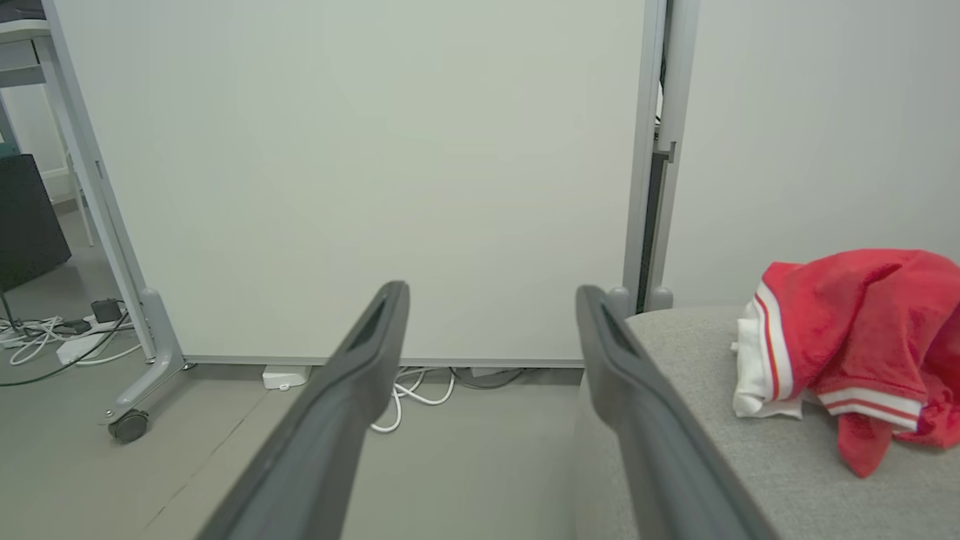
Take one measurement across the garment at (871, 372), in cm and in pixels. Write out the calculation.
Actual size ≈ 13.2 cm
Edge pixels: (852, 251), (884, 455)
Size in pixels = √((884 - 852)² + (455 - 251)²) = 206 px
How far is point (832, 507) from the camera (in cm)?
23.9
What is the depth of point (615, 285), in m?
0.791
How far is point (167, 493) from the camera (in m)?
0.690
